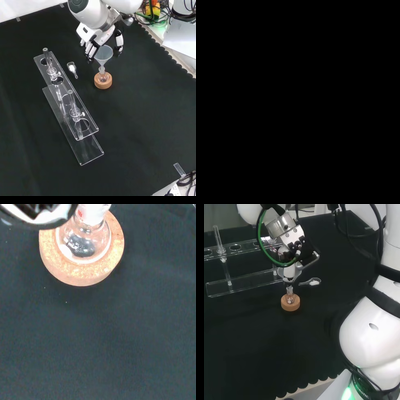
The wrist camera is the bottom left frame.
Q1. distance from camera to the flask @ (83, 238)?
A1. 0.246 metres

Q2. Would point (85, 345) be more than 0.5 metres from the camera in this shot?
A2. no

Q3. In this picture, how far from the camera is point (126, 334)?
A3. 0.281 metres

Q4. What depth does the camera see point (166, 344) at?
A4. 0.287 metres

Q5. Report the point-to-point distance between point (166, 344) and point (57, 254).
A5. 0.141 metres

